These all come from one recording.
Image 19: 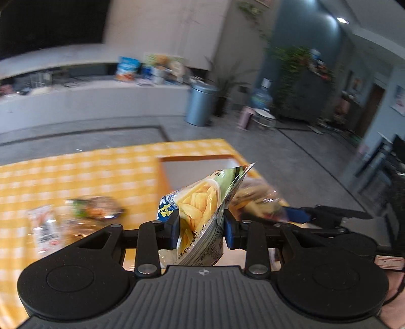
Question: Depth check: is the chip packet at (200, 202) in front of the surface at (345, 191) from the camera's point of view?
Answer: Yes.

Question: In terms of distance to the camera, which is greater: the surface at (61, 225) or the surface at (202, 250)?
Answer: The surface at (61, 225).

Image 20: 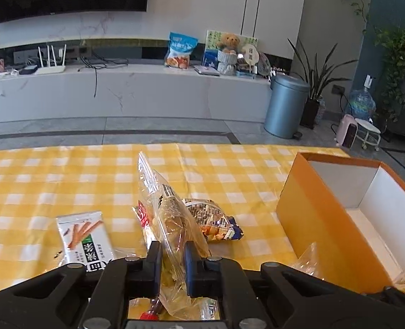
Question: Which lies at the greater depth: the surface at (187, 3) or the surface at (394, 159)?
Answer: The surface at (394, 159).

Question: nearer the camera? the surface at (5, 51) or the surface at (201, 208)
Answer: The surface at (201, 208).

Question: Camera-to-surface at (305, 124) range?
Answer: 2.01 meters.

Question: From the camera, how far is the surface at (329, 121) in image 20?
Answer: 2.28 meters.

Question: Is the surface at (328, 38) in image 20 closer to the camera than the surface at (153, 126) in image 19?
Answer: No.

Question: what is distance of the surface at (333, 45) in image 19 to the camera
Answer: 2.37 meters.

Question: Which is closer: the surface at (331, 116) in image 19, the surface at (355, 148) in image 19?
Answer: The surface at (355, 148) in image 19.

